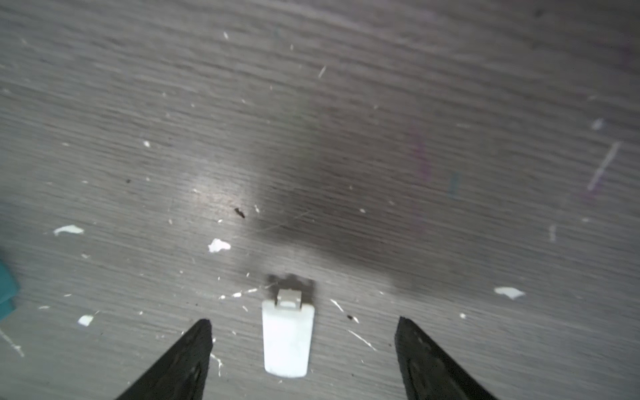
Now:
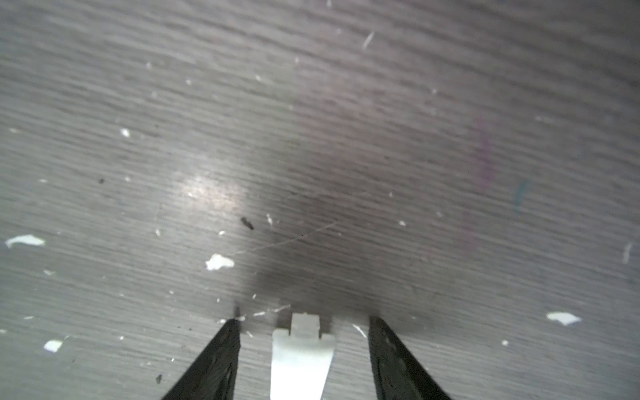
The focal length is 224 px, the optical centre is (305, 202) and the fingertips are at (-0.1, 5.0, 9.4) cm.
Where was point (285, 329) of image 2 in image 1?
[272, 302]
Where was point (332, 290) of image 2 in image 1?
[311, 268]
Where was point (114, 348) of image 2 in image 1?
[134, 322]
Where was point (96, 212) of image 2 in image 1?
[124, 206]
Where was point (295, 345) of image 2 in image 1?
[281, 317]
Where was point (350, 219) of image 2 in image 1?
[320, 208]
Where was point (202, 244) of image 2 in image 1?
[205, 230]
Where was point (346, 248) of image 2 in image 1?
[319, 232]
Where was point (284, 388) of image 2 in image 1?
[275, 360]
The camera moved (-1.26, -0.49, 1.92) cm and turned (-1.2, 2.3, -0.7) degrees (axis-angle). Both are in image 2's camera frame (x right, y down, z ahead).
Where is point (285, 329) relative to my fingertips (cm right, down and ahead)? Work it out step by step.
Same point in image 1: (272, 302)
Lens distortion: small
With the camera's turn undone = (272, 302) rotated by (1.2, -2.3, 0.7) degrees = (262, 297)
Shift in y = 297 − 329 = -32 px
Pixels from centre = 297 − 202 = 95 px
Depth = (focal length × move down − pixels from centre × move ahead) ÷ shift = (224 × (-0.49) − 95 × 1.92) ÷ (-32) = (-109.76 − 182.4) ÷ (-32) = -292.16 ÷ (-32) = 9.1 cm
Right of the camera ≈ -0.8 cm
Down from the camera ≈ 4.8 cm
From the fingertips = (right, down, depth) − fingertips = (-0.8, 4.8, 9.1) − (-0.1, 5.0, 9.4) = (-0.7, -0.2, -0.3) cm
Would closing now pinch that exact spot? yes
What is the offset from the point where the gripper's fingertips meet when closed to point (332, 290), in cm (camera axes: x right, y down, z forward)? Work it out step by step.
Same point in image 1: (311, 268)
Lens distortion: small
With the camera's turn undone = (311, 268) rotated by (1.2, -2.3, 0.7) degrees = (301, 263)
Shift in x = 301 − 332 = -31 px
Pixels from centre = 301 − 305 = -4 px
Depth = (focal length × move right − pixels from centre × move ahead) ÷ shift = (224 × (-1.26) − (-4) × 1.92) ÷ (-31) = (-282.24 − (-7.68)) ÷ (-31) = -274.56 ÷ (-31) = 8.9 cm
Right of the camera ≈ 1.1 cm
Down from the camera ≈ 3.2 cm
From the fingertips = (right, down, depth) − fingertips = (1.1, 3.2, 8.9) − (-0.1, 5.0, 9.4) = (1.2, -1.8, -0.5) cm
Would closing now pinch that exact spot? no
